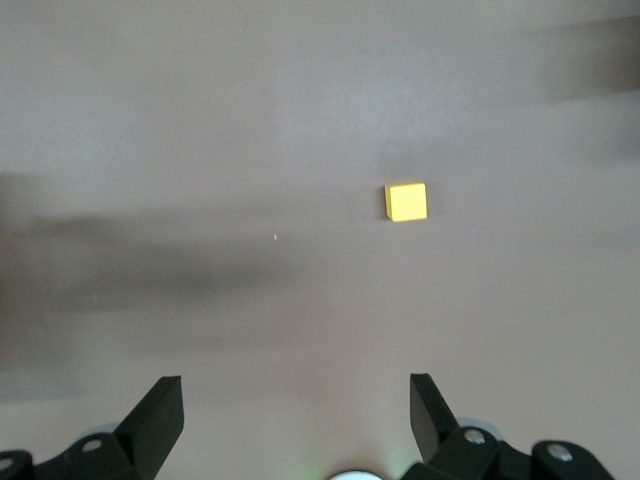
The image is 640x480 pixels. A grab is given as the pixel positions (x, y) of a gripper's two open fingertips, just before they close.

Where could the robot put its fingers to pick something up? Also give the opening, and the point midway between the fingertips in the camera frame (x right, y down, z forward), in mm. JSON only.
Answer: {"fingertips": [[380, 202], [427, 197]], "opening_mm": 70, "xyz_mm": [121, -62, 576]}

